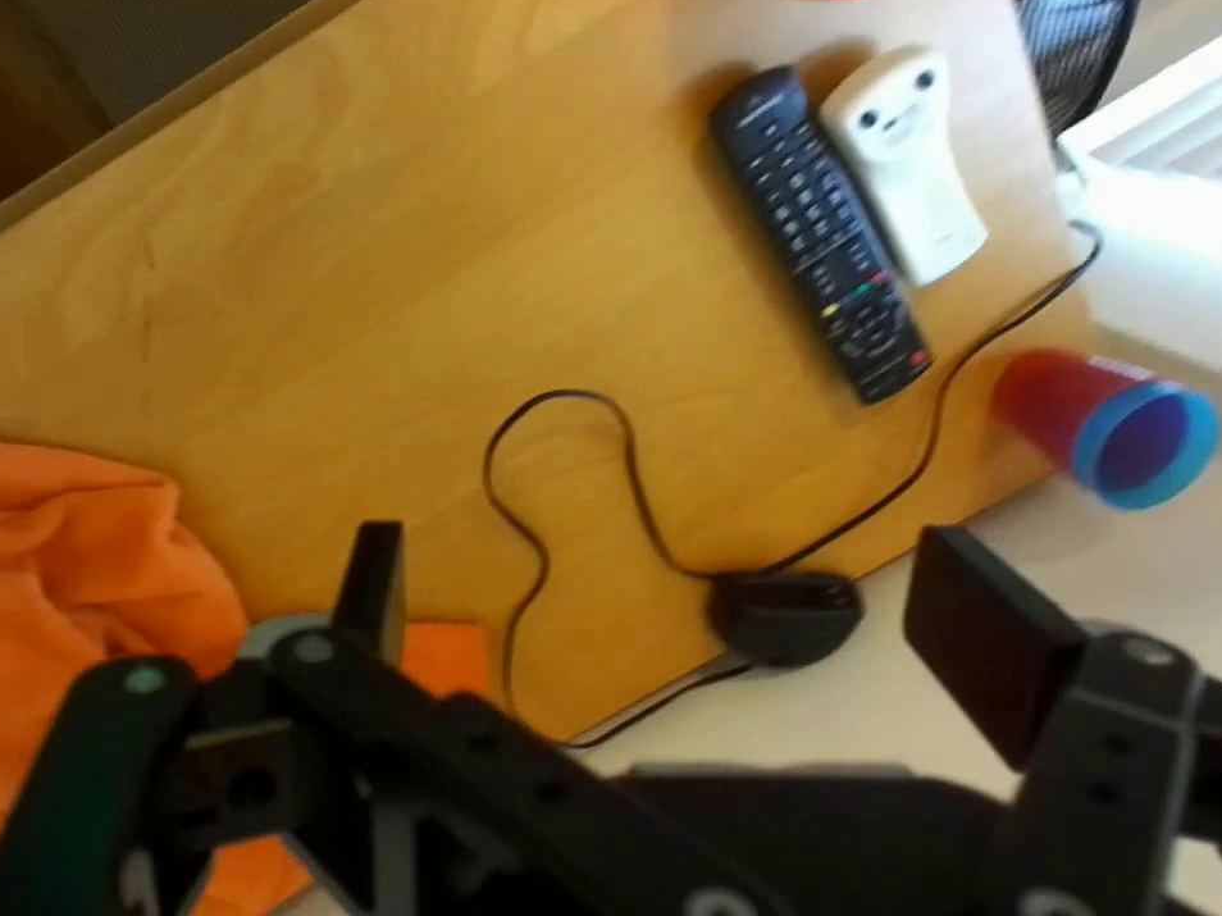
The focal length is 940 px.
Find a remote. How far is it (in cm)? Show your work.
Location: (793, 181)
Endpoints: (783, 257), (865, 214)
Apparent size = sqrt((865 - 783)^2 + (257 - 214)^2) = 93 px
True size: about 4.9 cm
Depth = focal length * true size / apparent size = 940 * 4.9 / 93 = 49.5 cm
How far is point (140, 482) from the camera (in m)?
0.531
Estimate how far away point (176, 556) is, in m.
0.523
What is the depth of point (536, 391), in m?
0.553
